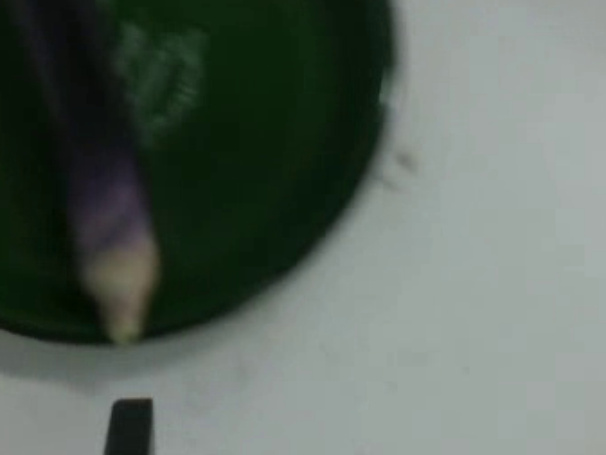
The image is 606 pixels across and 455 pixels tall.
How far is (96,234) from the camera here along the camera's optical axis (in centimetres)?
37.8

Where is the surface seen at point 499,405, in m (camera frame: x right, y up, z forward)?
(0.071, -0.065, 0.405)

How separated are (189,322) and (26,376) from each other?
0.072 m

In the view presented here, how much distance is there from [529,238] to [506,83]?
0.062 metres

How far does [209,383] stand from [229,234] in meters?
0.057

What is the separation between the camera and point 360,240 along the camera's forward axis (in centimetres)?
42.0

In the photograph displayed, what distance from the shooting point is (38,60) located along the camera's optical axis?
0.402 m

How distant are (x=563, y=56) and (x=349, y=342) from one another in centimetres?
13.9

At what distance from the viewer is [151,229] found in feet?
1.261

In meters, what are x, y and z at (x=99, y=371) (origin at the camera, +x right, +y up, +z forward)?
(-0.078, -0.055, 0.411)

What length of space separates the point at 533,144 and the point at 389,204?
0.193 ft

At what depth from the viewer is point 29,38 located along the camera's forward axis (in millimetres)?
405

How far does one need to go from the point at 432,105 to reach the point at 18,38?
16.8 cm

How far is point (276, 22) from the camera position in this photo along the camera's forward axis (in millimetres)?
435

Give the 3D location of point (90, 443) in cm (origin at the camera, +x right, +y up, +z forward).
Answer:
(-8.0, -8.2, 40.6)

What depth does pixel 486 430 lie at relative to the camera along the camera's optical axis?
40.3 centimetres

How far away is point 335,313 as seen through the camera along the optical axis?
0.414m

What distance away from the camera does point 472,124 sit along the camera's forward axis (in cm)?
42.8
